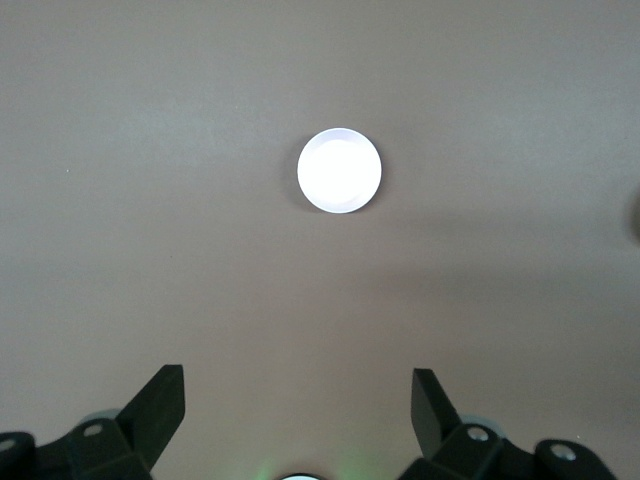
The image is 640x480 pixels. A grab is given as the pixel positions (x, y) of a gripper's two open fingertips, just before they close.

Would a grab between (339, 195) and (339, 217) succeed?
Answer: Yes

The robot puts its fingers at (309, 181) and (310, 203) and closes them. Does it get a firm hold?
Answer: No

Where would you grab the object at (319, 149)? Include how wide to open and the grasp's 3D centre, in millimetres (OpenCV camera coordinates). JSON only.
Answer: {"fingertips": [[337, 150], [338, 125]], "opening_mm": 36, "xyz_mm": [22, -157, 576]}

